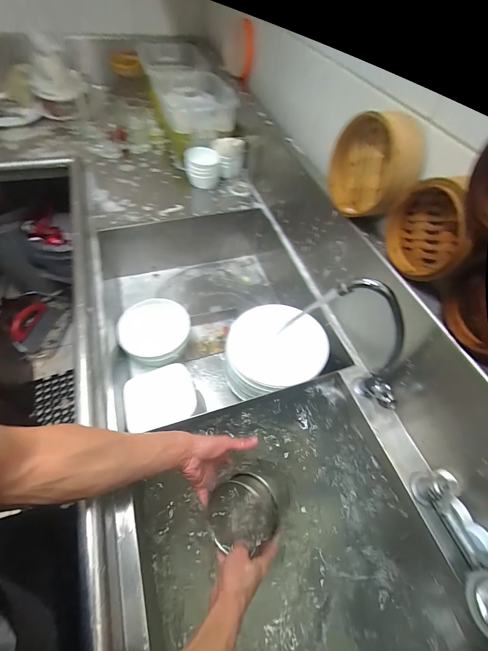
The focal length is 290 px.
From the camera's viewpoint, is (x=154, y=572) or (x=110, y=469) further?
(x=154, y=572)

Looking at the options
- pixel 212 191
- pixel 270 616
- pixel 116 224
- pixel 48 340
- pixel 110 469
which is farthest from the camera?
pixel 48 340

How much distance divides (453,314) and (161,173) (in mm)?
1018

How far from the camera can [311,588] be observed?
1.498ft

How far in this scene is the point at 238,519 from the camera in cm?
49.6

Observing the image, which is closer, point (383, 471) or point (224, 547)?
point (224, 547)

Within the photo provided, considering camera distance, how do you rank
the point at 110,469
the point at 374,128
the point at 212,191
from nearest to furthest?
the point at 110,469, the point at 374,128, the point at 212,191

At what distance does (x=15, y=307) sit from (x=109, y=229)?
113.9 centimetres

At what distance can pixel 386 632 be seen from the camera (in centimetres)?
43.5

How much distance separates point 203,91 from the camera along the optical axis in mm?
1168

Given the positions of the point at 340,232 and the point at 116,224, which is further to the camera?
the point at 116,224

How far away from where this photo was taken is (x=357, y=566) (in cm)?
47.4

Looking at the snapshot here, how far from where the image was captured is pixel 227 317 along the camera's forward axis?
38.15 inches

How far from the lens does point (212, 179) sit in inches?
37.04

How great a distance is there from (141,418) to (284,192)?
731 millimetres

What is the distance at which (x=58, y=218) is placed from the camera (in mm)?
1290

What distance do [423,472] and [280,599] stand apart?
321 mm

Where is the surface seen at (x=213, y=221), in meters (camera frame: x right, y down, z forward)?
(-0.098, -0.338, 0.935)

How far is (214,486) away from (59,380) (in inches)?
48.08

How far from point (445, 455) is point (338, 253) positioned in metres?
0.43

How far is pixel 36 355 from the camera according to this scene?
1410 mm

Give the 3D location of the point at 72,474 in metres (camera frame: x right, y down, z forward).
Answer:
(-0.200, 0.173, 0.333)

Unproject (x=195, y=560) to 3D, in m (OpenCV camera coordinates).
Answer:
(-0.081, 0.388, 0.472)
